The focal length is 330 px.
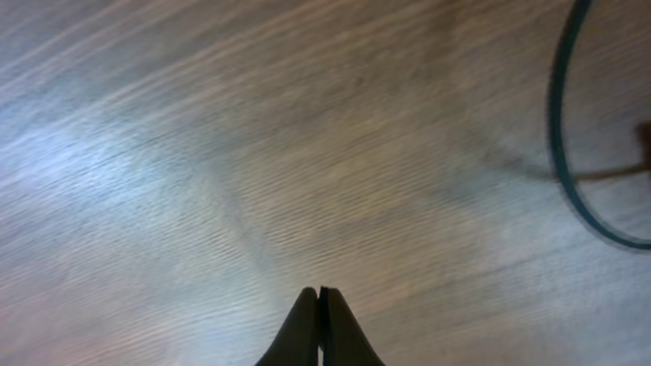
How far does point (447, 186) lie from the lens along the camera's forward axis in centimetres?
14.9

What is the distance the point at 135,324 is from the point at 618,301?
0.256 m

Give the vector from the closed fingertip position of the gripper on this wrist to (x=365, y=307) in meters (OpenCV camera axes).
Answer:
(0.023, 0.031, 0.077)

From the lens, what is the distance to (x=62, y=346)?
182 mm

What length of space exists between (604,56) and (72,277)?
26.2 cm

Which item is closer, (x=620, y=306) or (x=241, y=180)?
(x=241, y=180)

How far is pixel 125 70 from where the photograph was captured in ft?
0.436

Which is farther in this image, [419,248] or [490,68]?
[419,248]

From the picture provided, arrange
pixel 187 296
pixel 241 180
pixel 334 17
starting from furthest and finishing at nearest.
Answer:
pixel 187 296, pixel 241 180, pixel 334 17

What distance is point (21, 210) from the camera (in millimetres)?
154

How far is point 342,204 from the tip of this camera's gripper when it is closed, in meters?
0.063

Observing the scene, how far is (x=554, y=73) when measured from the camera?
13.3cm

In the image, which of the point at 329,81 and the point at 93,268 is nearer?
the point at 329,81

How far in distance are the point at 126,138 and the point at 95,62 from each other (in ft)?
0.105

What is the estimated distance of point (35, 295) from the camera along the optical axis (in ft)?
0.560

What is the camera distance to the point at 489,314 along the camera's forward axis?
173mm

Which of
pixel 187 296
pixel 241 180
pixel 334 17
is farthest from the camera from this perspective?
pixel 187 296

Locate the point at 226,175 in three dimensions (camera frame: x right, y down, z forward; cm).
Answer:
(-4.3, -0.3, 14.8)

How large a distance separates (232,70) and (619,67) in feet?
0.512

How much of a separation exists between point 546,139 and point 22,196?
23.8 cm

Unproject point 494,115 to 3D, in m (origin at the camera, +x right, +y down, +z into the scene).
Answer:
(0.073, -0.028, 0.138)

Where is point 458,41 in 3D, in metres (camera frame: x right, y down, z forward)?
(0.053, -0.055, 0.129)

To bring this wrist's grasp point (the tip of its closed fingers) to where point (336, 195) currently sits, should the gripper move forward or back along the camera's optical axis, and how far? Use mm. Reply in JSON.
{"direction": "forward", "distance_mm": 56}

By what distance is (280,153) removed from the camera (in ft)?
0.473

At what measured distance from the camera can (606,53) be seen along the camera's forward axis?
0.427 feet

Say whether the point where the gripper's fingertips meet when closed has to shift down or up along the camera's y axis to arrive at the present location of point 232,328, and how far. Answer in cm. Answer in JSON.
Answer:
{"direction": "down", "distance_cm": 4.5}

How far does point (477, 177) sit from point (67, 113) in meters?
0.180
